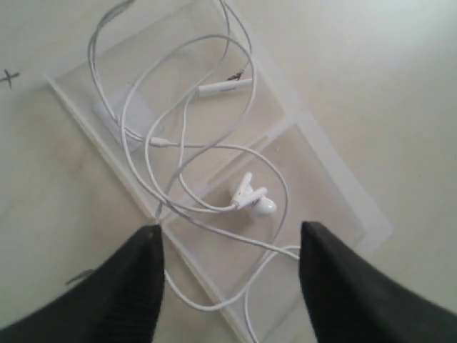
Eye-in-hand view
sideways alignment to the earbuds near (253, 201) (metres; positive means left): -0.014
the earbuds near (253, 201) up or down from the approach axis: down
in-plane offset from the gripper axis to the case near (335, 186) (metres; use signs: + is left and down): [-0.069, 0.027]
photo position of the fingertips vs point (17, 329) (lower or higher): higher
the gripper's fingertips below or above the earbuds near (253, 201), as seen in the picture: below
